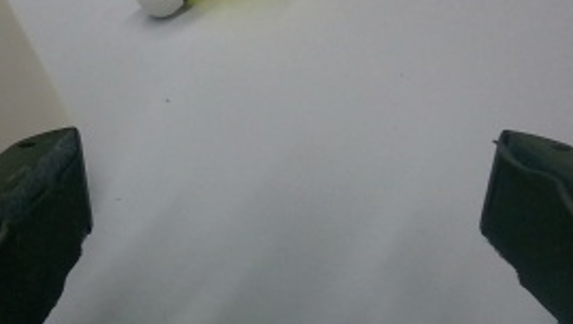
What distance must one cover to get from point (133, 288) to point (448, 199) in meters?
0.107

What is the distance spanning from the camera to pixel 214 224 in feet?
0.519

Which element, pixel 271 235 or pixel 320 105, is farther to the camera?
pixel 320 105

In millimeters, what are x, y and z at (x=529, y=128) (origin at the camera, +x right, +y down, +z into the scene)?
(88, -12, 175)

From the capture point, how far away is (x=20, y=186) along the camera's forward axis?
0.072 meters

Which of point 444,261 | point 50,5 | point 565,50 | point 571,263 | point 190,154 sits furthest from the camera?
point 50,5

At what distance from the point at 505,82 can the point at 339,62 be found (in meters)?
0.068

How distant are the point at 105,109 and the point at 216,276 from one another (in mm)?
103

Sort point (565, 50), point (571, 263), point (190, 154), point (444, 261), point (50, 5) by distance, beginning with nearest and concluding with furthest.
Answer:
point (571, 263) → point (444, 261) → point (190, 154) → point (565, 50) → point (50, 5)

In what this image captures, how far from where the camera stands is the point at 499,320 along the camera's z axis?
12.9cm

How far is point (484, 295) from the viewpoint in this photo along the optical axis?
134mm

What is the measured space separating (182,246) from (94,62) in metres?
0.127

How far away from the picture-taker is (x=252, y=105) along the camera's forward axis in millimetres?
198

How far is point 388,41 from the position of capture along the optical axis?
218mm

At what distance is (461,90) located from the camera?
191 millimetres

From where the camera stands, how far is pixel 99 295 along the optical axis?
144 millimetres

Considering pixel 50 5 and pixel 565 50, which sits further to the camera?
pixel 50 5

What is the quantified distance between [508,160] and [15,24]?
5.30 inches

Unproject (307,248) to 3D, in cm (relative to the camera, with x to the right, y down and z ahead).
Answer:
(0.7, 2.8, 14.9)

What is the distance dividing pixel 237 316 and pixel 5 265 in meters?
0.081

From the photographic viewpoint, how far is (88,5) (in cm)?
27.2

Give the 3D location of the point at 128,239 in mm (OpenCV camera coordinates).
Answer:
(-55, 27, 157)

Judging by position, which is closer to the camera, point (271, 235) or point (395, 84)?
point (271, 235)
